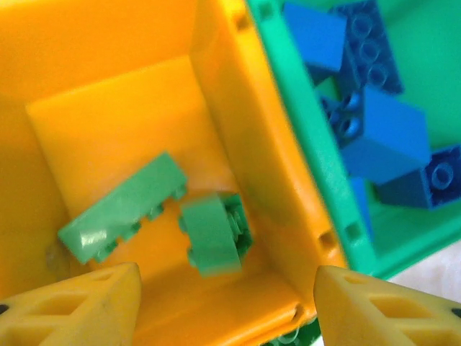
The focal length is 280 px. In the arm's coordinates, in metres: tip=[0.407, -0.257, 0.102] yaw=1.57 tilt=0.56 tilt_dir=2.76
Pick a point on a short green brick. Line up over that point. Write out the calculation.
Short green brick: at (212, 233)
Going straight down, the gripper lands at: (207, 253)
Error right in the picture ≈ 0.002 m
Error up in the picture ≈ 0.009 m
Picture right, in the arm's axes = (cos(yaw), sin(yaw)) = (cos(1.57), sin(1.57)) = (0.001, 1.000)
Picture up, in the arm's axes = (-sin(yaw), cos(yaw)) = (-1.000, 0.001)
Move = error right · picture right + error up · picture up = 0.002 · (0.001, 1.000) + 0.009 · (-1.000, 0.001) = (-0.009, 0.002) m
Target = tip + move = (0.407, -0.257) + (-0.009, 0.002) = (0.398, -0.255) m
Distance to move = √((-0.009)² + 0.002²) = 0.009 m
Lined up already (within 0.02 m)? 0.009 < 0.02, so yes
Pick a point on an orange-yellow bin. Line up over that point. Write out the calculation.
Orange-yellow bin: at (109, 122)
Going straight down, the gripper lands at: (207, 253)
Error right in the picture ≈ -0.053 m
Error up in the picture ≈ 0.069 m
Picture right, in the arm's axes = (cos(yaw), sin(yaw)) = (cos(1.57), sin(1.57)) = (0.001, 1.000)
Picture up, in the arm's axes = (-sin(yaw), cos(yaw)) = (-1.000, 0.001)
Move = error right · picture right + error up · picture up = -0.053 · (0.001, 1.000) + 0.069 · (-1.000, 0.001) = (-0.069, -0.053) m
Target = tip + move = (0.407, -0.257) + (-0.069, -0.053) = (0.338, -0.310) m
Distance to move = √((-0.069)² + (-0.053)²) = 0.087 m
Lined up already (within 0.02 m)? 0.087 ≥ 0.02, so no
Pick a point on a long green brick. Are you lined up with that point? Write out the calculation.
Long green brick: at (122, 210)
Going straight down, the gripper lands at: (207, 253)
Error right in the picture ≈ -0.040 m
Error up in the picture ≈ 0.020 m
Picture right, in the arm's axes = (cos(yaw), sin(yaw)) = (cos(1.57), sin(1.57)) = (0.001, 1.000)
Picture up, in the arm's axes = (-sin(yaw), cos(yaw)) = (-1.000, 0.001)
Move = error right · picture right + error up · picture up = -0.040 · (0.001, 1.000) + 0.020 · (-1.000, 0.001) = (-0.020, -0.040) m
Target = tip + move = (0.407, -0.257) + (-0.020, -0.040) = (0.387, -0.297) m
Distance to move = √((-0.020)² + (-0.040)²) = 0.045 m
Lined up (within 0.02 m)? 0.045 ≥ 0.02, so no
